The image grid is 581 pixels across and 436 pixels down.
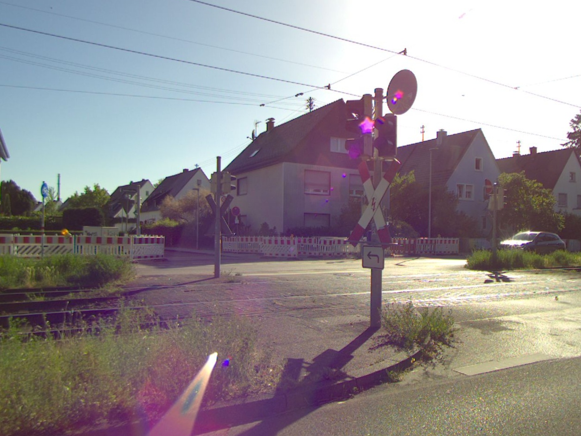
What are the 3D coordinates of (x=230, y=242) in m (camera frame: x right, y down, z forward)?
(-3.88, 1.50, 30.23)

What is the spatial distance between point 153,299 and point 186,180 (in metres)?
53.8

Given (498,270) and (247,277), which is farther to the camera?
(498,270)

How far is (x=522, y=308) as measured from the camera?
817cm

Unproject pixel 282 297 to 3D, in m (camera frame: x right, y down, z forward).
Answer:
(-0.16, 1.44, 8.67)

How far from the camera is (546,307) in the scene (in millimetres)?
8254

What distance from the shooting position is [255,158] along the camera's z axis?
37147 mm

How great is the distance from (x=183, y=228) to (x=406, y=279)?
31.8 metres

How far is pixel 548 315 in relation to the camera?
7.54 meters

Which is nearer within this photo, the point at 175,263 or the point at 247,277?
the point at 247,277

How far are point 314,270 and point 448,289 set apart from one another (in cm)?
493

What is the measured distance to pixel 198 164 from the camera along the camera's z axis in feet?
202

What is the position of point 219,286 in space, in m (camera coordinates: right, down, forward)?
(-1.58, 1.47, 10.29)

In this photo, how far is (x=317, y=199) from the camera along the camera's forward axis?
35.0 metres

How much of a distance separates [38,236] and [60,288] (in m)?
9.49

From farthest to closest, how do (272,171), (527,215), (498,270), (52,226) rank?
(527,215) > (272,171) > (52,226) > (498,270)

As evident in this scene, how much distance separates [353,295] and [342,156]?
27922 mm

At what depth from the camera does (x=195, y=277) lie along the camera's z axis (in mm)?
12214

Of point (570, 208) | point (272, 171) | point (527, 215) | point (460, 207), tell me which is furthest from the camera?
point (570, 208)

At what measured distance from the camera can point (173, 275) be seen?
40.6 feet

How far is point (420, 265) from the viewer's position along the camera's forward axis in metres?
17.3

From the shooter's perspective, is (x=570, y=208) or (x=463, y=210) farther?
(x=570, y=208)

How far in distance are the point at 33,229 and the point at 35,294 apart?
522 inches
